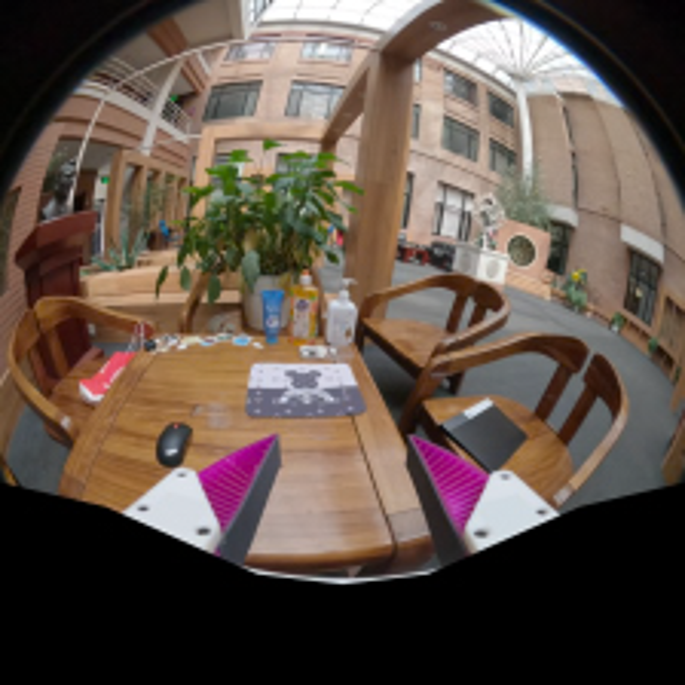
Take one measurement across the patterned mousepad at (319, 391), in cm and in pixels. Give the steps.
Actual size ≈ 25.2 cm
Edge pixels: (249, 391), (359, 391)
Size in pixels = 359 - 249 = 110 px
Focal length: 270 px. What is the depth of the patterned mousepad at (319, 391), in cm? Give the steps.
Distance = focal length * actual size / size in pixels = 270 * 25.2 / 110 = 61.9 cm
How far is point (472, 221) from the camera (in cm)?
691.1
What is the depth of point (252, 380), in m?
0.603
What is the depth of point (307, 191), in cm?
104.7
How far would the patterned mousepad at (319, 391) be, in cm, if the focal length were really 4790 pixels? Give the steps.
Distance = focal length * actual size / size in pixels = 4790 * 25.2 / 110 = 1097.3 cm
